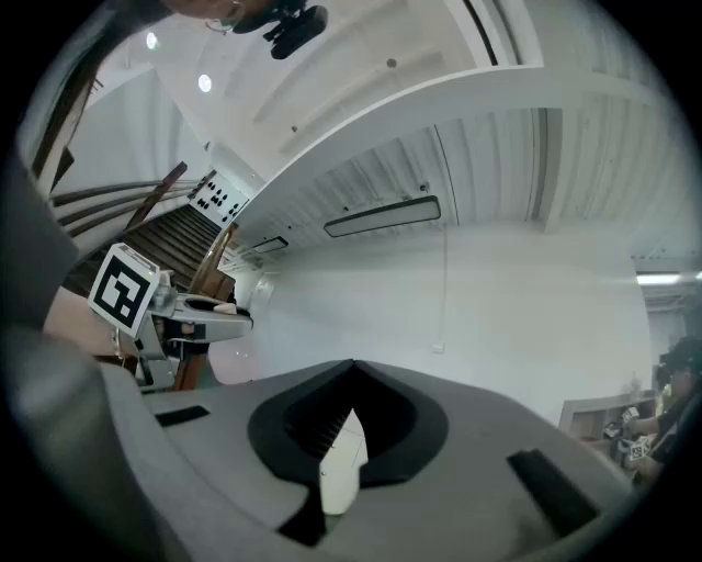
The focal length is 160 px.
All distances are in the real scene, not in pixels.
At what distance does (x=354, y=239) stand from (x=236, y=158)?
5033 millimetres

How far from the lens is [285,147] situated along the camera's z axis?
3.781 m

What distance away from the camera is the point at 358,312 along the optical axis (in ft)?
5.796

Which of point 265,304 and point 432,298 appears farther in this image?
point 265,304

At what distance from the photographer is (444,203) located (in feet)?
4.659

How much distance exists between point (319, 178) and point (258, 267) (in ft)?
11.403

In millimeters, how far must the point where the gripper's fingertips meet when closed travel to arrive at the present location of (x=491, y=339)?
1413

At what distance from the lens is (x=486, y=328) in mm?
1034

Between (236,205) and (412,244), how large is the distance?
6486 millimetres

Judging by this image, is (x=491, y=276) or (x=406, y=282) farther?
(x=406, y=282)

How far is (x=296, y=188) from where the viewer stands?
1524 mm

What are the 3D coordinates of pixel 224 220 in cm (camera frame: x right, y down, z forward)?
(-467.0, -207.2, 493.6)

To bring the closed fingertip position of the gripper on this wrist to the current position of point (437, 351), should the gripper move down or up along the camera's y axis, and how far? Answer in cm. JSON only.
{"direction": "down", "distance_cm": 53.7}

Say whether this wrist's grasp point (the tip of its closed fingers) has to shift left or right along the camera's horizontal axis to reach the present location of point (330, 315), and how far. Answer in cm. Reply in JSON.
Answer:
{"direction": "left", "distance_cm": 26.5}

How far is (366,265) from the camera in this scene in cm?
205.4

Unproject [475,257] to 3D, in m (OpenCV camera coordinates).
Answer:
(1.147, -0.186, 1.343)

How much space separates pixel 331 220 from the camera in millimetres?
2176

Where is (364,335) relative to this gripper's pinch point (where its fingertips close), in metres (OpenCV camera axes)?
(0.121, 0.524, 1.481)

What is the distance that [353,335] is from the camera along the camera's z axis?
5.422 ft

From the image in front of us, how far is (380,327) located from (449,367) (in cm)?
69.9

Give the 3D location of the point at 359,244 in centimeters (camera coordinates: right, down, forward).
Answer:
(8.6, -47.5, 234.4)

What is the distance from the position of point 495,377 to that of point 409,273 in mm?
1174

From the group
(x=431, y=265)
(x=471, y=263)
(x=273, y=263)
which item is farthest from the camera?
(x=273, y=263)

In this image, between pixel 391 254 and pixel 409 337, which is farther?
pixel 391 254

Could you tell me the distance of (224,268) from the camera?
16.930 ft

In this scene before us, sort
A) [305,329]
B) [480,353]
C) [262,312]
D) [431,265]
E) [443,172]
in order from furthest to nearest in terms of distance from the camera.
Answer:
1. [262,312]
2. [305,329]
3. [431,265]
4. [443,172]
5. [480,353]

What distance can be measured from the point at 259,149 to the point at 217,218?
9.283ft
